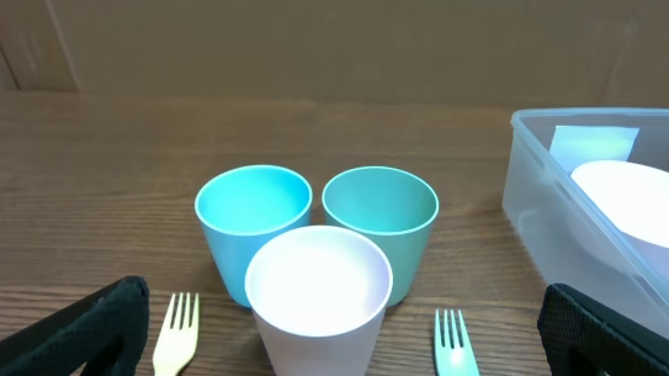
Query: Were the blue cup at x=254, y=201 dragged directly toward the gripper, would it drift right or left in this view? Answer in JSON.
Result: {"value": "right"}
Query: If I crop the image to keep only what lies right of the gripper, will the blue cup still be in the crop? Answer in JSON.
Result: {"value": "no"}
